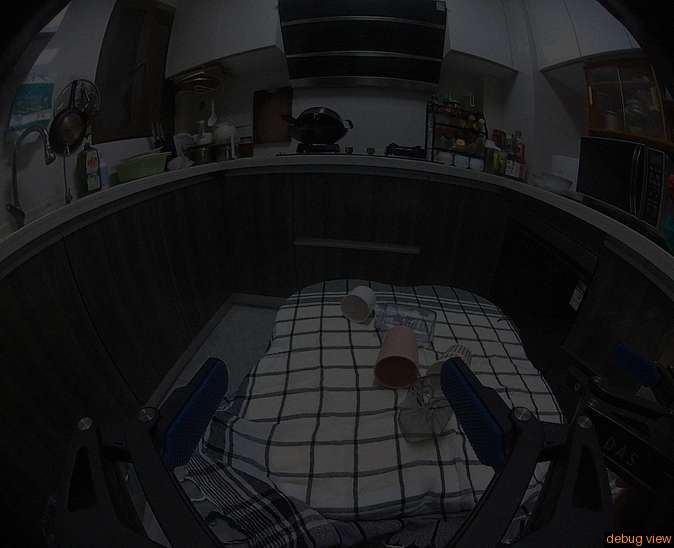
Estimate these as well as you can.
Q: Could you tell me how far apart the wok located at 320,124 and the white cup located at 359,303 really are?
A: 996 millimetres
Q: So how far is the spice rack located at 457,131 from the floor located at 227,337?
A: 1729 millimetres
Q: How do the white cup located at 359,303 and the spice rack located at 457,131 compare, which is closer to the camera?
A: the white cup
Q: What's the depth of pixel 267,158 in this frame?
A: 1037 millimetres
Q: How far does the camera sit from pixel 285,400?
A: 389 millimetres
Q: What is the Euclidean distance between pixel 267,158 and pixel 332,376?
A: 992 millimetres
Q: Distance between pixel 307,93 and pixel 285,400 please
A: 1719 millimetres
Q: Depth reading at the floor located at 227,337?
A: 1240 millimetres
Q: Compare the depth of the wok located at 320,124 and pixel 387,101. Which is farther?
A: pixel 387,101
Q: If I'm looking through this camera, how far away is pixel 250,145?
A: 1421 millimetres
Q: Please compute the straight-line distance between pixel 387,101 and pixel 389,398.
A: 1639 millimetres
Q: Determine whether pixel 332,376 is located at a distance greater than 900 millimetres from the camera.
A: no
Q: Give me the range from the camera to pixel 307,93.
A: 1330 millimetres
